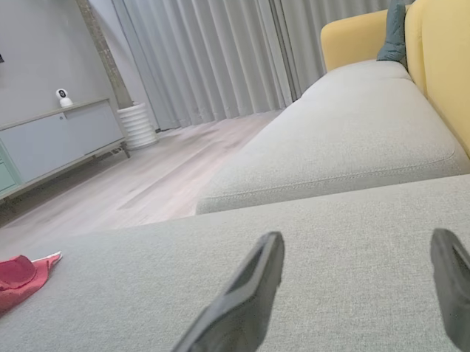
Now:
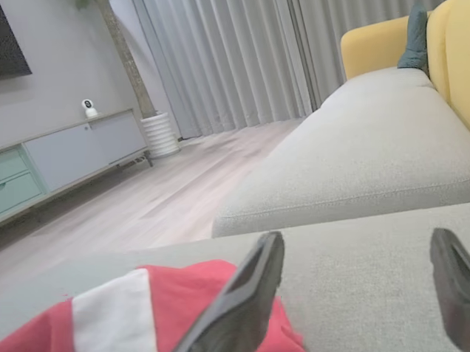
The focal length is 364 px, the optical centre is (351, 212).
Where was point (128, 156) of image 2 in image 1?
[105, 146]
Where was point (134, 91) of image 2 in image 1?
[109, 80]
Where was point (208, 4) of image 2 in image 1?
out of view
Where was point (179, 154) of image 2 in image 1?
[157, 145]
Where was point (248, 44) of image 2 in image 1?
[227, 35]
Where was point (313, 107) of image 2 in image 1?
[293, 98]
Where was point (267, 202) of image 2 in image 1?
[249, 183]
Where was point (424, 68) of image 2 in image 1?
[402, 61]
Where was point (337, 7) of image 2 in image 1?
[317, 0]
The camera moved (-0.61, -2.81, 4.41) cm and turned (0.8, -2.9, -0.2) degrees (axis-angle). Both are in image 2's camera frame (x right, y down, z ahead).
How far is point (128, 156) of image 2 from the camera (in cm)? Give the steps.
Match in image 1: (105, 146)
Lens distortion: small
Without the rotation = (105, 146) rotated by (-0.8, 2.9, 0.2) degrees = (132, 152)
Shift in x = 132 - 128 = 4 px, too small to triangulate
Estimated depth ≈ 284.5 cm
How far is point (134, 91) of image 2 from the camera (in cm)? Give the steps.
Match in image 1: (109, 80)
Lens distortion: small
Without the rotation = (109, 80) rotated by (-0.8, 2.9, 0.2) degrees = (136, 89)
Shift in x = 136 - 134 = 2 px, too small to triangulate
Estimated depth ≈ 335.0 cm
